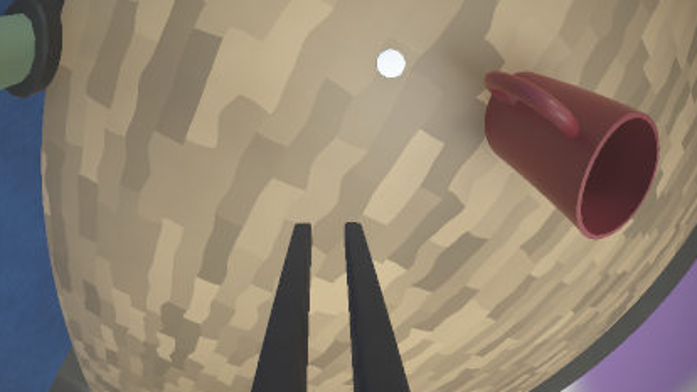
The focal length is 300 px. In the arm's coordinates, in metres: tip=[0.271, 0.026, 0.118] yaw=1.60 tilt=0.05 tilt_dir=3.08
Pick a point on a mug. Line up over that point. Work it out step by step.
Mug: at (574, 150)
Where the gripper would land: (326, 140)
Error right in the image ≈ 0.115 m
Error up in the image ≈ 0.033 m (as if seen from straight overhead; perspective puts the point's pixel below the landing spot)
Image right, in the arm's axes = (cos(yaw), sin(yaw)) = (cos(1.60), sin(1.60)) = (-0.029, 1.000)
Image up, in the arm's axes = (-sin(yaw), cos(yaw)) = (-1.000, -0.029)
Move = error right × image right + error up × image up = 0.115 × (-0.029, 1.000) + 0.033 × (-1.000, -0.029) = (-0.036, 0.114) m
Goal = tip + move = (0.271, 0.026) + (-0.036, 0.114) = (0.235, 0.140) m
Length of the move = √((-0.036)² + 0.114²) = 0.120 m
Already lined up (within 0.02 m)? 0.120 ≥ 0.02, so no
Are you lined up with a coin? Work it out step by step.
Coin: at (389, 63)
Where the gripper would land: (326, 140)
Error right in the image ≈ 0.040 m
Error up in the image ≈ 0.054 m
Image right, in the arm's axes = (cos(yaw), sin(yaw)) = (cos(1.60), sin(1.60)) = (-0.029, 1.000)
Image up, in the arm's axes = (-sin(yaw), cos(yaw)) = (-1.000, -0.029)
Move = error right × image right + error up × image up = 0.040 × (-0.029, 1.000) + 0.054 × (-1.000, -0.029) = (-0.055, 0.038) m
Goal = tip + move = (0.271, 0.026) + (-0.055, 0.038) = (0.216, 0.064) m
Length of the move = √((-0.055)² + 0.038²) = 0.067 m
Lined up (within 0.02 m)? 0.067 ≥ 0.02, so no
